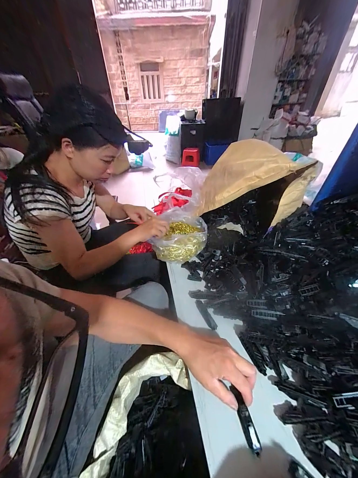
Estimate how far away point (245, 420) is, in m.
0.286
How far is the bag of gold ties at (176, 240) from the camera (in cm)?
59.0
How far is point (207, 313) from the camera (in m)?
0.434
